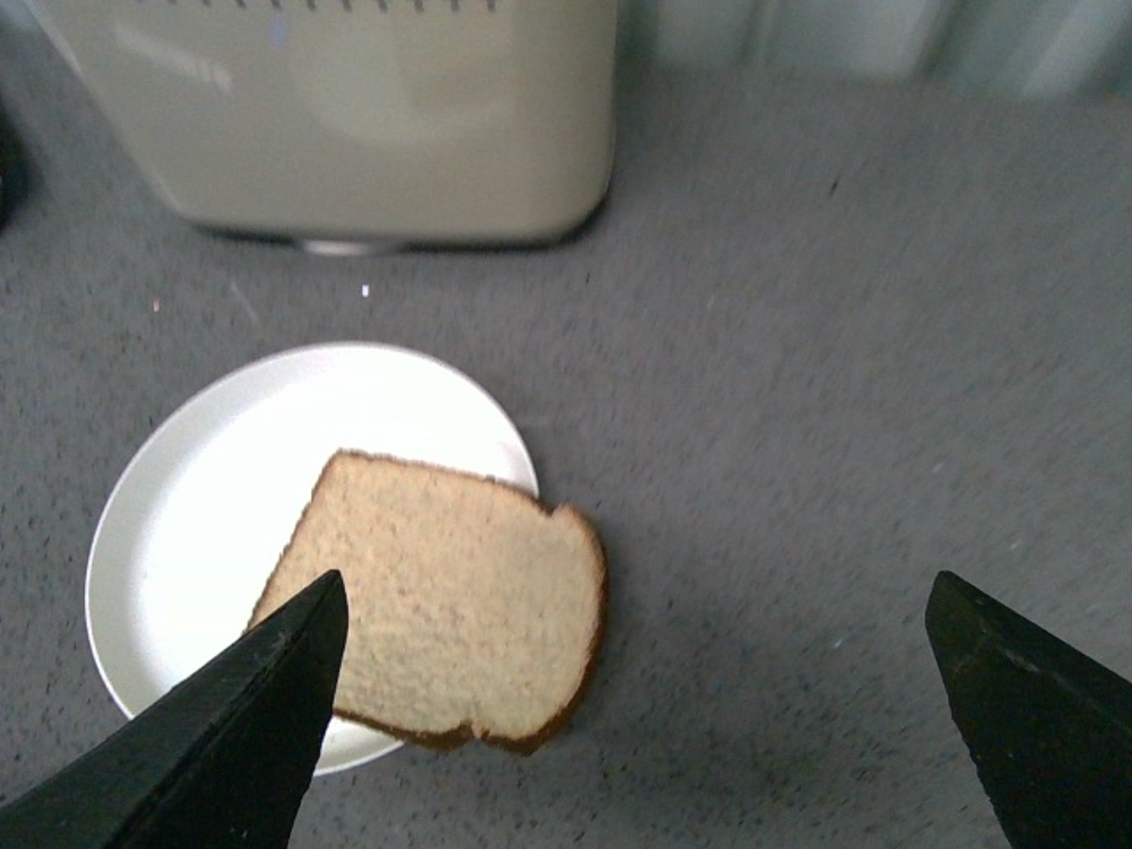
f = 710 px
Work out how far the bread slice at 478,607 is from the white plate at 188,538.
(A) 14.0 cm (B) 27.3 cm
(A) 14.0 cm
